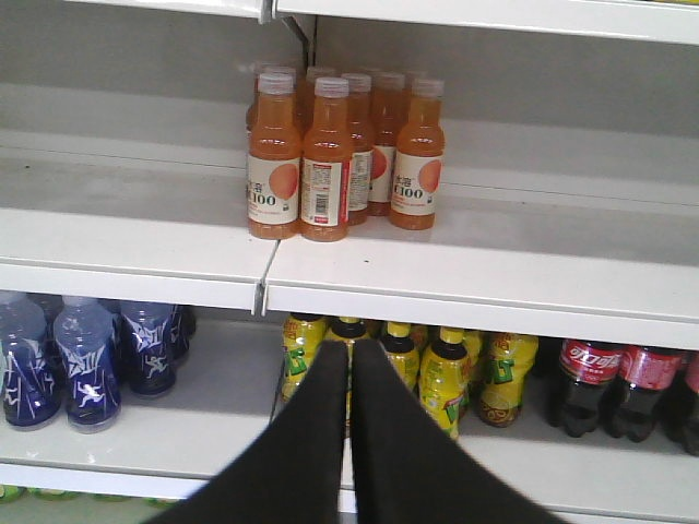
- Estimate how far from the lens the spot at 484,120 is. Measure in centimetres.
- 84.4 cm.
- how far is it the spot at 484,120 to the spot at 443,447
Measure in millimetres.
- 825 mm.
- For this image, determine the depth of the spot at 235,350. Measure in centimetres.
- 96.0 cm.
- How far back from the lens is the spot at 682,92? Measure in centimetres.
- 80.6 cm.
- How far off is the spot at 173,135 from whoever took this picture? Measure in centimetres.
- 87.7 cm.
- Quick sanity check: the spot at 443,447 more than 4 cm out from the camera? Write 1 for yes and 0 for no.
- 1
